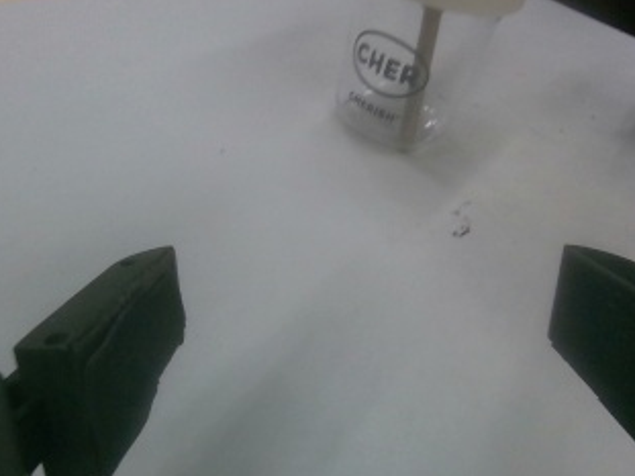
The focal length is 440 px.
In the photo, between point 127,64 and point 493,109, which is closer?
point 127,64

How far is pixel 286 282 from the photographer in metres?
0.188

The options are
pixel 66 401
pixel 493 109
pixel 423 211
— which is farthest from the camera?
pixel 493 109

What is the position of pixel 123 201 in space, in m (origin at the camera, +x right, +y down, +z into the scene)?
(-0.088, -0.017, 0.202)

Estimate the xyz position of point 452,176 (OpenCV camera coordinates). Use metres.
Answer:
(0.079, -0.036, 0.257)

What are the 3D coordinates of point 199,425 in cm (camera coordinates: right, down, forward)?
(-3.9, 6.2, 14.5)

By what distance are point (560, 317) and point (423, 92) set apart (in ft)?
0.541

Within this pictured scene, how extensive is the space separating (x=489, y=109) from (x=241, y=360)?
25.8 cm

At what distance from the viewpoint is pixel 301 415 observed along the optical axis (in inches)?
6.03

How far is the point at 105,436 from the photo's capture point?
0.212 feet

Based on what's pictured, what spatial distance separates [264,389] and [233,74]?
0.681ft

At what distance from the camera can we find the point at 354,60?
23.1 centimetres

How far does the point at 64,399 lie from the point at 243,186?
6.59 inches

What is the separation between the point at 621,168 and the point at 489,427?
232 mm

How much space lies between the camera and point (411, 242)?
0.217 metres

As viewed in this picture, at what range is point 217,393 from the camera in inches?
6.03

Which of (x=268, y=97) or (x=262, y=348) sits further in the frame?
(x=268, y=97)

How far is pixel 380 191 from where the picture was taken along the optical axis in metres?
0.238

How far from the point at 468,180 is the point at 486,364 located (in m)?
0.117

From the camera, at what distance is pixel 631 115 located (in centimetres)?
35.4

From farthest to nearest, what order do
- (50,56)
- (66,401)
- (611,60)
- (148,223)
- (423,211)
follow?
(611,60)
(50,56)
(423,211)
(148,223)
(66,401)

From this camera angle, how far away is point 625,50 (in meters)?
0.453
